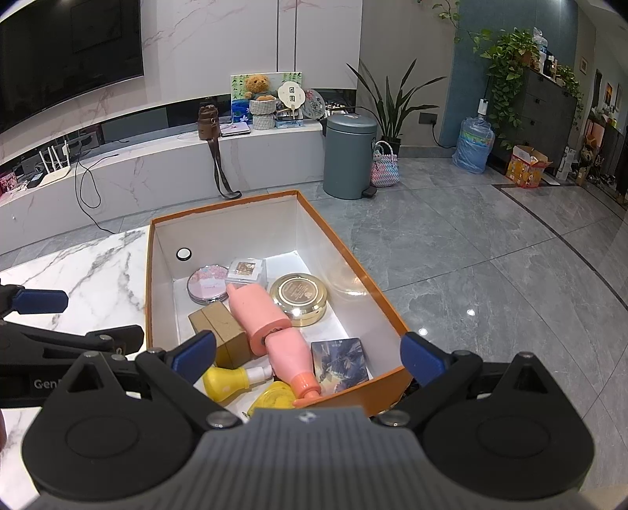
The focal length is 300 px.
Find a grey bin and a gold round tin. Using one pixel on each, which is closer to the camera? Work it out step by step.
Grey bin: at (349, 157), depth: about 130.6 cm
Gold round tin: at (300, 295), depth: about 38.3 cm
Comparison: 38.3 < 130.6
Closer: gold round tin
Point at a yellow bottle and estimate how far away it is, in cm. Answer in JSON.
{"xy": [228, 380], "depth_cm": 28.3}
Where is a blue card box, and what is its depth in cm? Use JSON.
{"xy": [340, 358], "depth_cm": 32.0}
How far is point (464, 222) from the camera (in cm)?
135.7
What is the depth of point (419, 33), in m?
1.364
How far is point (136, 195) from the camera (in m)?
1.282
